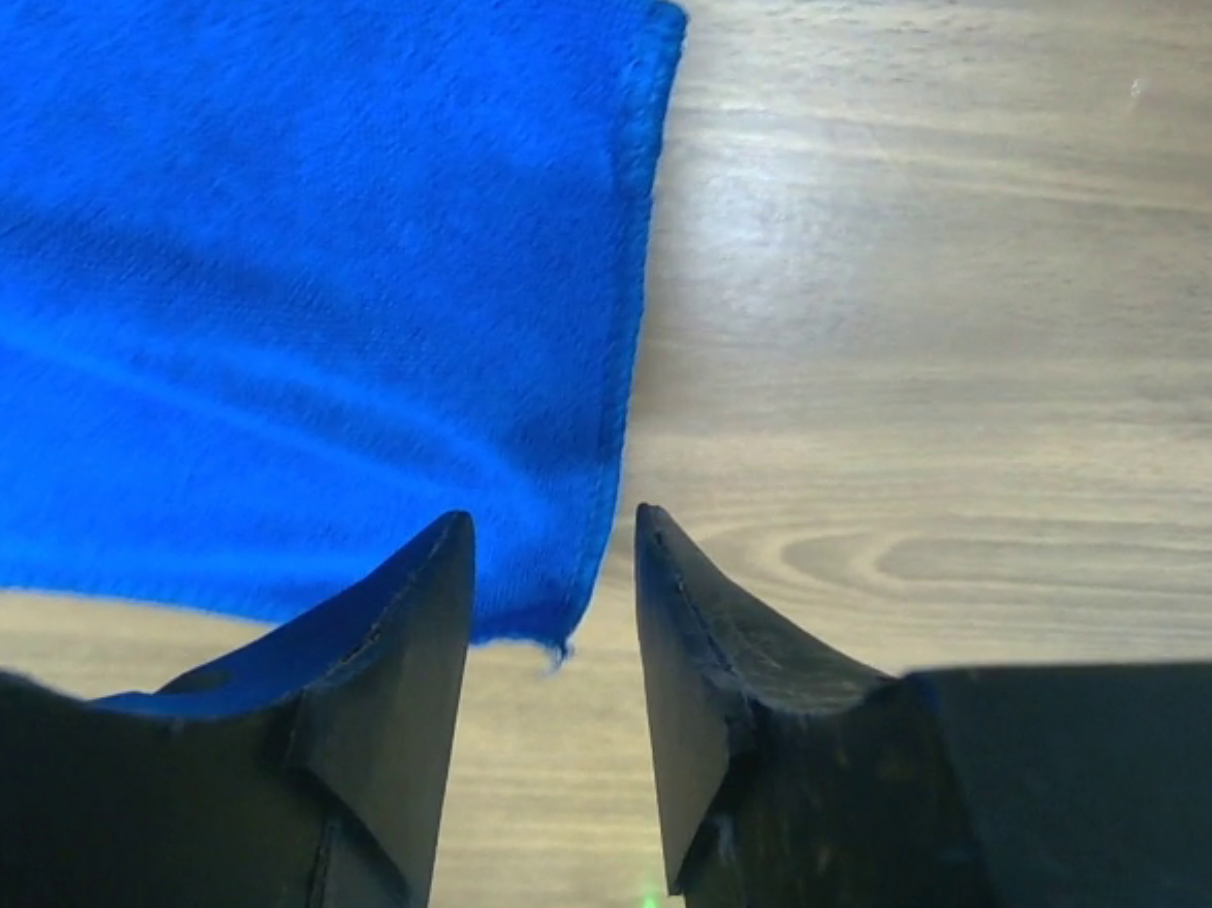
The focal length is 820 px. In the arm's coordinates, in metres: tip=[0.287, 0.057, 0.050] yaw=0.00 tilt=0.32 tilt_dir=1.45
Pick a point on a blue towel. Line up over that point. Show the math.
Blue towel: at (285, 195)
Where the gripper would land: (552, 455)
Offset right in the picture ≈ -0.044 m
Offset up in the picture ≈ 0.056 m
Picture right, in the arm's axes = (cos(yaw), sin(yaw)) = (cos(0.00), sin(0.00)) = (1.000, 0.000)
Picture up, in the arm's axes = (-sin(yaw), cos(yaw)) = (0.000, 1.000)
Move = offset right × picture right + offset up × picture up = -0.044 × (1.000, 0.000) + 0.056 × (0.000, 1.000) = (-0.044, 0.056) m
New position = tip + move = (0.287, 0.057) + (-0.044, 0.056) = (0.243, 0.113) m
Distance to move = √((-0.044)² + 0.056²) = 0.071 m
Lined up already (within 0.02 m)? 0.071 ≥ 0.02, so no
